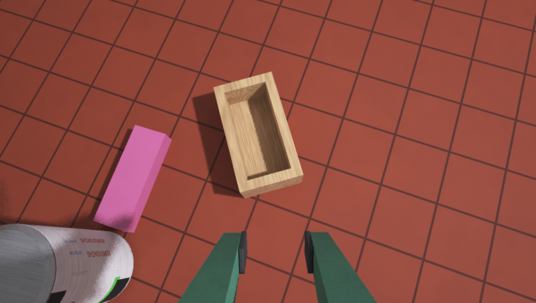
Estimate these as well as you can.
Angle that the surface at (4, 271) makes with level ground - 0°
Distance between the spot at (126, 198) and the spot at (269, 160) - 14.1 centimetres
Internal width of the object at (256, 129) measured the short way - 4.1 centimetres
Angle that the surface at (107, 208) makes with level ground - 0°
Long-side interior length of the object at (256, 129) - 8.9 centimetres
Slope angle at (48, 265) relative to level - 45°
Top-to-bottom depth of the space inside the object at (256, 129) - 3.0 centimetres
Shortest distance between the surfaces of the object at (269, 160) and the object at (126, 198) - 5.9 centimetres
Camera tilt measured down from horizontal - 74°
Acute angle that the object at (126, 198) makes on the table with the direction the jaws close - 72°
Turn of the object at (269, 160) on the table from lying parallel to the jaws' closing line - 75°
